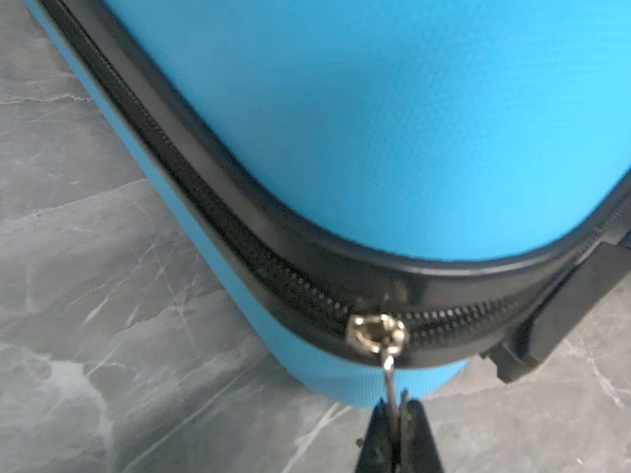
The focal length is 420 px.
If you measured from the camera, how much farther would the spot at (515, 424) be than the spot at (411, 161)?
4 in
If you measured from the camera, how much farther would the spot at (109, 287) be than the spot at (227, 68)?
5 in
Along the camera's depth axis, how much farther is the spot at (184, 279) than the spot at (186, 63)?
5 in
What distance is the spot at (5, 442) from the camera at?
7 in
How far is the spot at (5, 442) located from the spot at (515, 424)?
8 in
